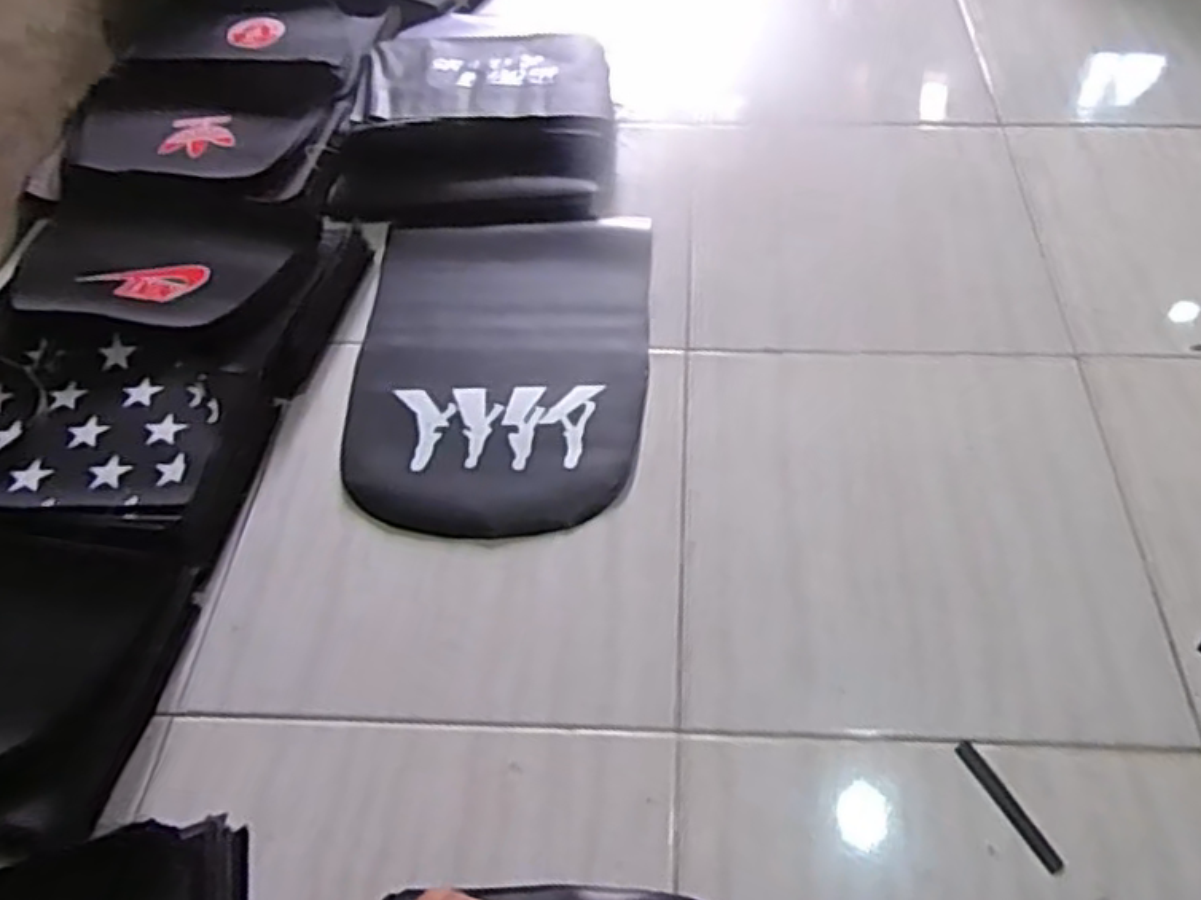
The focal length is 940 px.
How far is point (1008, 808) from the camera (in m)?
0.689
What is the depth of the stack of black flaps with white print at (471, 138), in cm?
116.5
